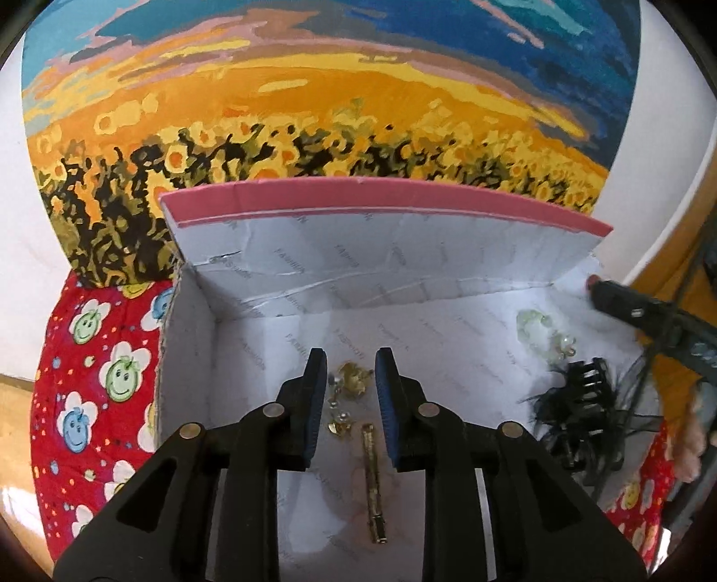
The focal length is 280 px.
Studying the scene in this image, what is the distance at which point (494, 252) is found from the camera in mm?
150

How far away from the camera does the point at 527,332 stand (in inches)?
6.72

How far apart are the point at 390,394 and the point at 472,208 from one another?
8.8 cm

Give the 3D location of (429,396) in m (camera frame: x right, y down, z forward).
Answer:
(0.042, 0.059, 0.136)

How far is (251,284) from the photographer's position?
132mm

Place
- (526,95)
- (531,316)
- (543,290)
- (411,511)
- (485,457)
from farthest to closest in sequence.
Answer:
(543,290) > (531,316) > (526,95) > (411,511) > (485,457)

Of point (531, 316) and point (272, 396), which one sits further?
point (531, 316)

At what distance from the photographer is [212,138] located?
11.1 centimetres

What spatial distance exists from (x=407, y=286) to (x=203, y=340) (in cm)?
11.7

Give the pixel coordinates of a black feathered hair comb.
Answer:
(578,412)

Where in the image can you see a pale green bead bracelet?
(536, 329)

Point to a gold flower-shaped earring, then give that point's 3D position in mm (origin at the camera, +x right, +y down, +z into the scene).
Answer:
(352, 377), at (1, 46, 135)

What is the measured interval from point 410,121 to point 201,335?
0.508 ft

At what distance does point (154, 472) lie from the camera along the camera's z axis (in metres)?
0.045

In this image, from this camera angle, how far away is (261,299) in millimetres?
145

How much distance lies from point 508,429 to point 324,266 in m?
0.105

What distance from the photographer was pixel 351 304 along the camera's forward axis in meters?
0.163

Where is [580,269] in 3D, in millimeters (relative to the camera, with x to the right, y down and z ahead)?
(194, -15, 174)

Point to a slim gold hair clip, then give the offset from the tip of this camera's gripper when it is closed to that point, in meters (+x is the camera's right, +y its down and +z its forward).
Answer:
(373, 482), offset (0.010, 0.052, -0.031)

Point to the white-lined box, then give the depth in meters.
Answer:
(448, 323), 0.168 meters

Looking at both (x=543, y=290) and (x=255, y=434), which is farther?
(x=543, y=290)

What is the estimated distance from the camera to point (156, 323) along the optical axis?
141mm
